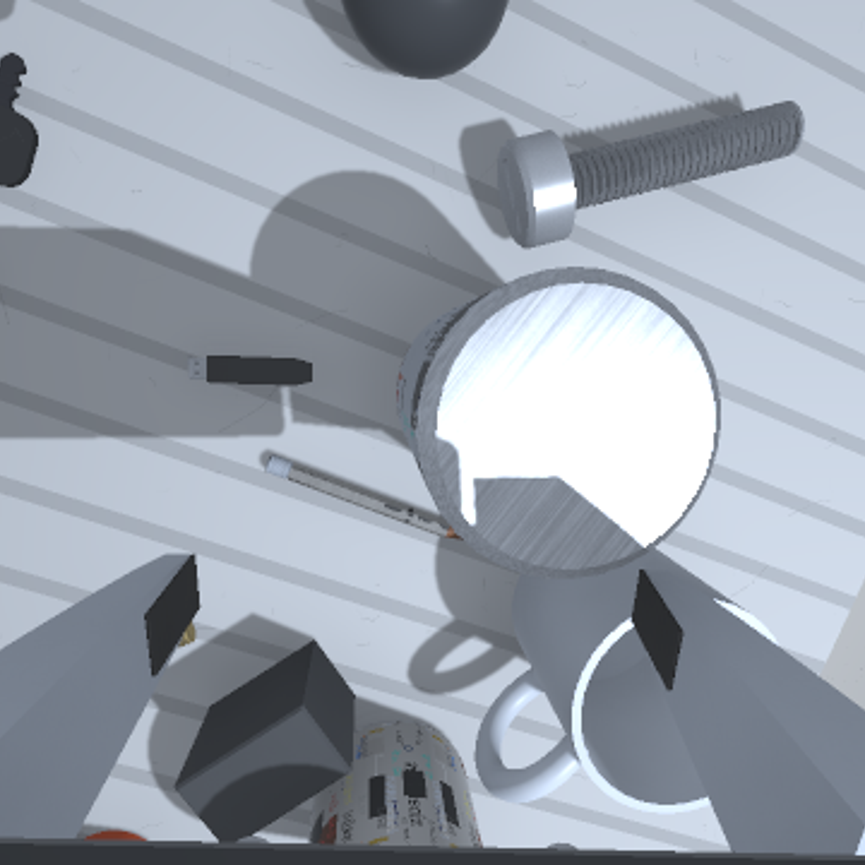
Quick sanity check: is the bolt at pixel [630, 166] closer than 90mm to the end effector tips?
No.
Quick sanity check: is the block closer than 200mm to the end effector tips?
Yes.
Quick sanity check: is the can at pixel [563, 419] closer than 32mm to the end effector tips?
No.
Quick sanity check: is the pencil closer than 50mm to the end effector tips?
No.
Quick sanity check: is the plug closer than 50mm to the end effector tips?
No.
